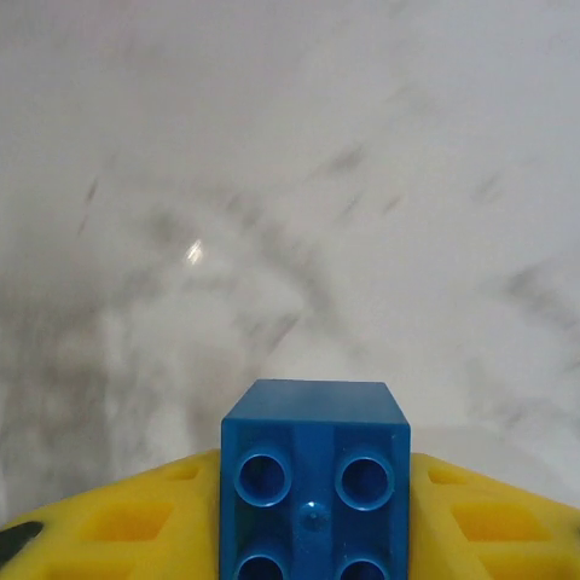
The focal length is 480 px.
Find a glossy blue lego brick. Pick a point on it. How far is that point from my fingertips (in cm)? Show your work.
Where the fingertips would meet: at (314, 477), depth ≈ 9.3 cm
Glossy blue lego brick: at (315, 452), depth ≈ 7.6 cm
Forward = object depth − fingertip depth = 7.6 − 9.3 = -1.7 cm
Right of the fingertips ≈ 0.0 cm
Down from the fingertips ≈ -1.1 cm
Total distance = √(forward² + right² + down²) = √((-1.7)² + 0.0² + (-1.1)²) = 2.0 cm
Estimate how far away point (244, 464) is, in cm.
7.5
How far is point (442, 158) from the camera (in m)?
0.19
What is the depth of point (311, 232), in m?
0.20
